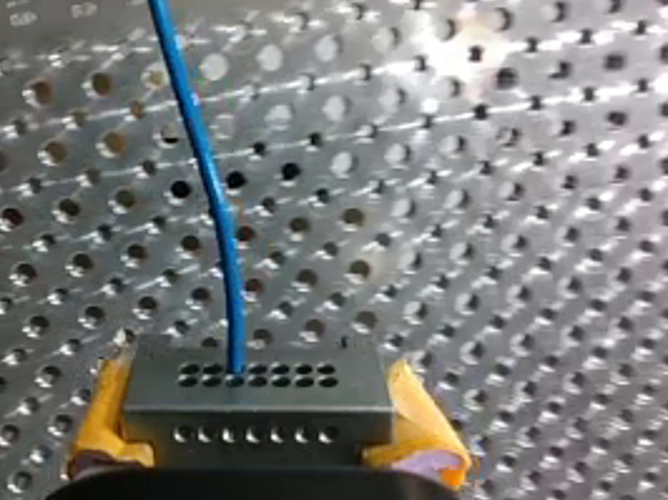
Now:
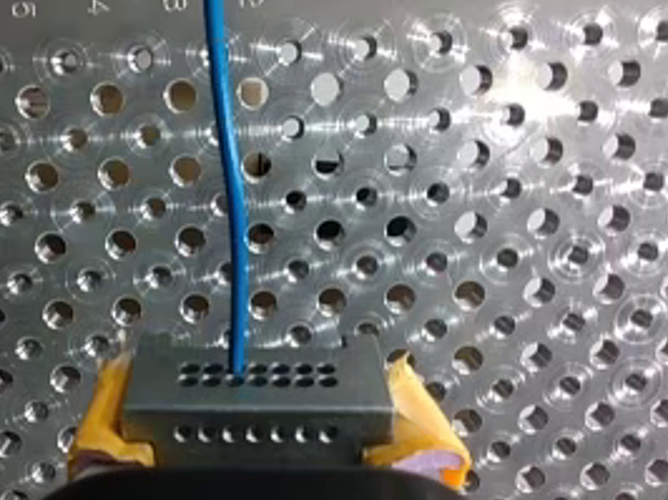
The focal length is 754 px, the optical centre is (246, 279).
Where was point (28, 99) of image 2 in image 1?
out of view
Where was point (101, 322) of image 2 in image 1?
[3, 286]
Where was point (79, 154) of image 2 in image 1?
out of view
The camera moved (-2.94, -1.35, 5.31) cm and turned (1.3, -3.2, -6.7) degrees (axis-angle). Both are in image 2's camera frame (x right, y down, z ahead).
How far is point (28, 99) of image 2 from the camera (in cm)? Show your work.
In image 1: out of view, so can't triangulate
Depth ~ 20.7 cm
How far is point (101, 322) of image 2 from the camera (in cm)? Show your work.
In image 1: (3, 286)
Lens distortion: small
With the camera's turn undone = (3, 286) rotated by (-1.3, 3.2, 6.7) degrees = (48, 277)
Shift in x = 48 - 101 = -53 px
Pixels from centre = 48 - 246 = -198 px
Depth = (focal length * move right - pixels from centre * move ahead) / shift = (754 * (-2.94) - (-198) * 5.31) / (-53) = (-2216.76 - (-1051.38)) / (-53) = -1165.38 / (-53) = 22.0 cm
